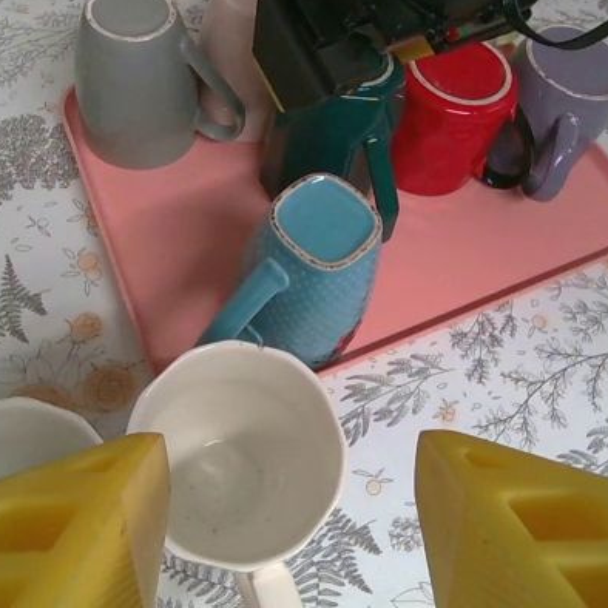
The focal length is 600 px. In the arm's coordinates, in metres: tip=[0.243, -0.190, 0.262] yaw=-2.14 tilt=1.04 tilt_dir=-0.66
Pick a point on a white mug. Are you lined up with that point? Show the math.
White mug: at (247, 422)
Going straight down, the gripper lands at: (234, 555)
Gap right in the picture ≈ 0.007 m
Gap up in the picture ≈ 0.056 m
Picture right, in the arm's axes = (cos(yaw), sin(yaw)) = (cos(-2.14), sin(-2.14)) = (-0.539, -0.842)
Picture up, in the arm's axes = (-sin(yaw), cos(yaw)) = (0.842, -0.539)
Move = gap right * picture right + gap up * picture up = 0.007 * (-0.539, -0.842) + 0.056 * (0.842, -0.539) = (0.043, -0.036) m
Goal = tip + move = (0.243, -0.190) + (0.043, -0.036) = (0.286, -0.226) m
Distance to move = sqrt(0.043^2 + (-0.036)^2) = 0.056 m
Lined up (within 0.02 m)? 0.056 >= 0.02, so no
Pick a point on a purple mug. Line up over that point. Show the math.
Purple mug: at (573, 90)
Going straight down, the gripper lands at: (234, 555)
Gap right in the picture ≈ 0.209 m
Gap up in the picture ≈ 0.268 m
Picture right, in the arm's axes = (cos(yaw), sin(yaw)) = (cos(-2.14), sin(-2.14)) = (-0.539, -0.842)
Picture up, in the arm's axes = (-sin(yaw), cos(yaw)) = (0.842, -0.539)
Move = gap right * picture right + gap up * picture up = 0.209 * (-0.539, -0.842) + 0.268 * (0.842, -0.539) = (0.113, -0.320) m
Goal = tip + move = (0.243, -0.190) + (0.113, -0.320) = (0.356, -0.510) m
Distance to move = sqrt(0.113^2 + (-0.320)^2) = 0.339 m
Lined up before the move (within 0.02 m)? 0.339 >= 0.02, so no
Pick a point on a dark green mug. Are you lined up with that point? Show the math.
Dark green mug: at (340, 136)
Going straight down, the gripper lands at: (234, 555)
Gap right in the picture ≈ 0.053 m
Gap up in the picture ≈ 0.211 m
Picture right, in the arm's axes = (cos(yaw), sin(yaw)) = (cos(-2.14), sin(-2.14)) = (-0.539, -0.842)
Picture up, in the arm's axes = (-sin(yaw), cos(yaw)) = (0.842, -0.539)
Move = gap right * picture right + gap up * picture up = 0.053 * (-0.539, -0.842) + 0.211 * (0.842, -0.539) = (0.149, -0.158) m
Goal = tip + move = (0.243, -0.190) + (0.149, -0.158) = (0.392, -0.348) m
Distance to move = sqrt(0.149^2 + (-0.158)^2) = 0.217 m
Lined up (within 0.02 m)? 0.217 >= 0.02, so no
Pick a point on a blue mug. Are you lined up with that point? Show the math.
Blue mug: at (298, 303)
Going straight down, the gripper lands at: (234, 555)
Gap right in the picture ≈ 0.030 m
Gap up in the picture ≈ 0.113 m
Picture right, in the arm's axes = (cos(yaw), sin(yaw)) = (cos(-2.14), sin(-2.14)) = (-0.539, -0.842)
Picture up, in the arm's axes = (-sin(yaw), cos(yaw)) = (0.842, -0.539)
Move = gap right * picture right + gap up * picture up = 0.030 * (-0.539, -0.842) + 0.113 * (0.842, -0.539) = (0.079, -0.086) m
Goal = tip + move = (0.243, -0.190) + (0.079, -0.086) = (0.322, -0.276) m
Distance to move = sqrt(0.079^2 + (-0.086)^2) = 0.117 m
Lined up (within 0.02 m)? 0.117 >= 0.02, so no
